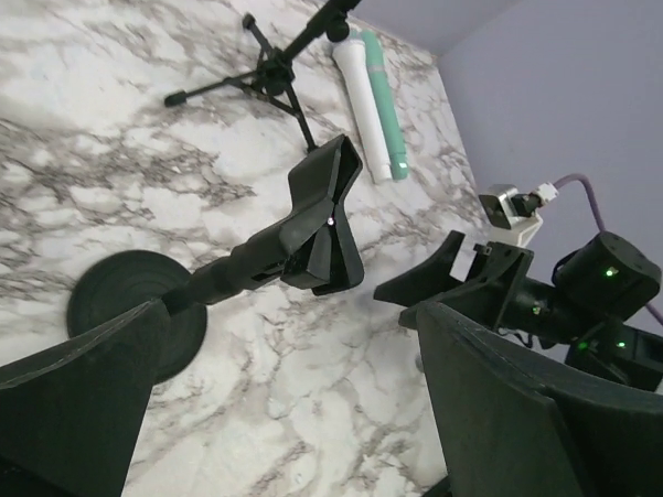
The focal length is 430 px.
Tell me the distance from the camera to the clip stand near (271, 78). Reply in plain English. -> Looks like 45.5cm.
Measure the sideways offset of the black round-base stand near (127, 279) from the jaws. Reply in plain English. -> Estimate: 13.8cm left.
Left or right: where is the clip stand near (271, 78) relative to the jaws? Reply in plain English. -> That's left.
